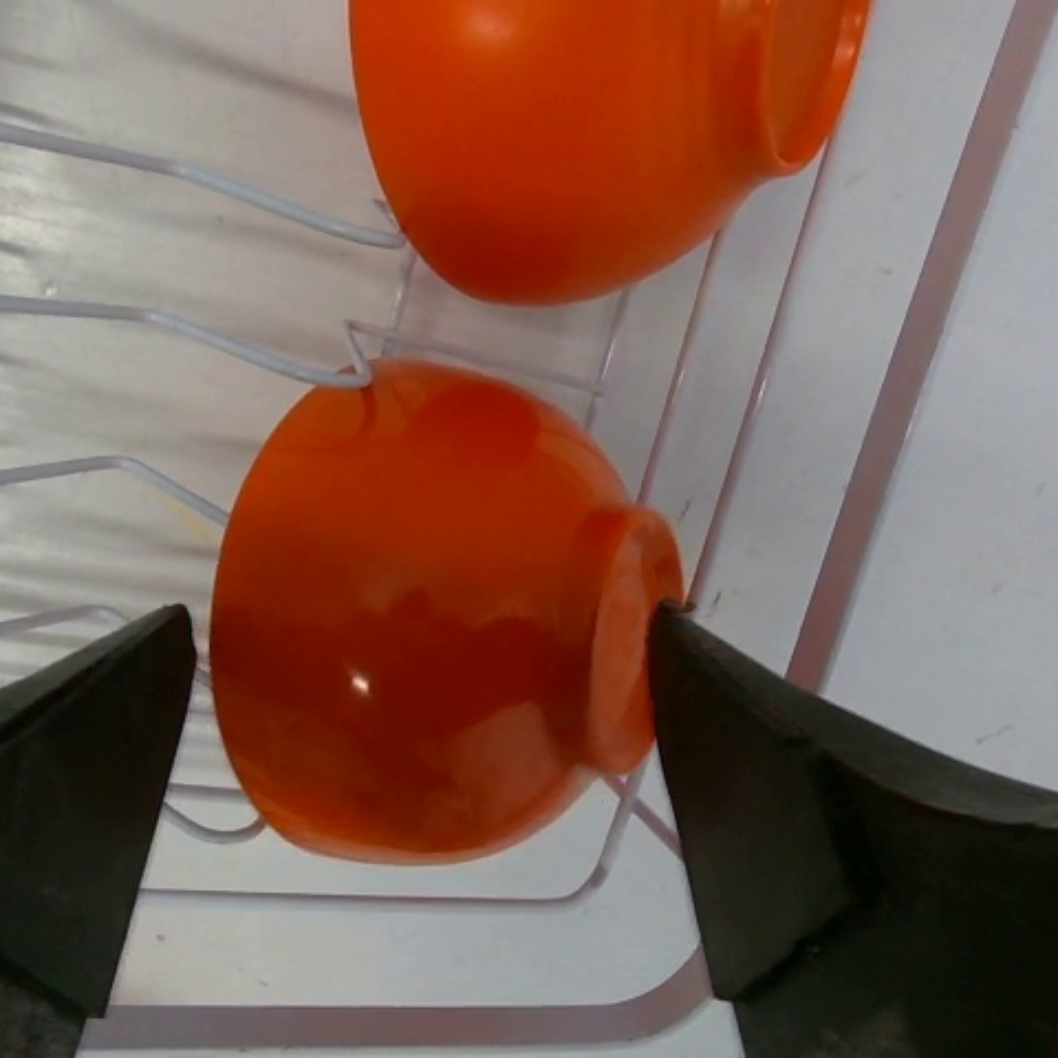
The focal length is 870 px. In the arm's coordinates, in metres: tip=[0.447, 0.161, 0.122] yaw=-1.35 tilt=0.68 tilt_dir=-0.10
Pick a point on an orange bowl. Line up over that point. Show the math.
Orange bowl: pixel (441, 578)
Going straight down, the gripper lands at: (417, 631)
Offset right in the picture ≈ 0.003 m
Offset up in the picture ≈ 0.011 m
Picture right, in the arm's axes = (cos(yaw), sin(yaw)) = (cos(-1.35), sin(-1.35)) = (0.219, -0.976)
Picture up, in the arm's axes = (-sin(yaw), cos(yaw)) = (0.976, 0.219)
Move = offset right · picture right + offset up · picture up = 0.003 · (0.219, -0.976) + 0.011 · (0.976, 0.219) = (0.011, -0.001) m
New position = tip + move = (0.447, 0.161) + (0.011, -0.001) = (0.458, 0.160) m
Distance to move = √(0.011² + (-0.001)²) = 0.011 m
Lined up already (within 0.02 m)? 0.011 < 0.02, so yes
